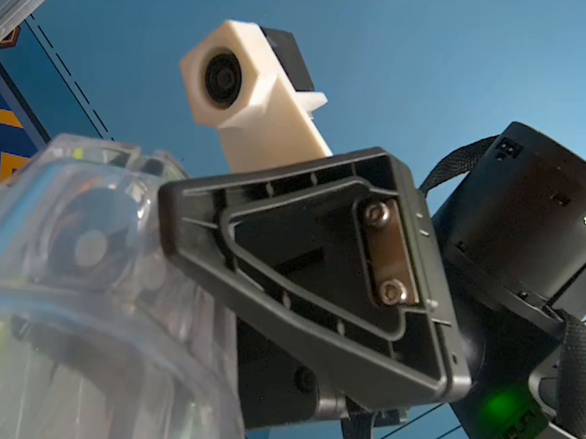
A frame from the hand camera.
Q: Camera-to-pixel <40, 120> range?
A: 26.4 in
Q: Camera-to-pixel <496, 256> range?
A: 8.7 in
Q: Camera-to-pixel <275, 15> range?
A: 25.4 in
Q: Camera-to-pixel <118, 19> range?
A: 25.6 in
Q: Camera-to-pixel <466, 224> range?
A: 8.9 in
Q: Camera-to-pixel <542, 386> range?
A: 9.4 in
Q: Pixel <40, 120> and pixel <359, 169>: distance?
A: 26.0 in
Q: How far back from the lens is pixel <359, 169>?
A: 5.8 in
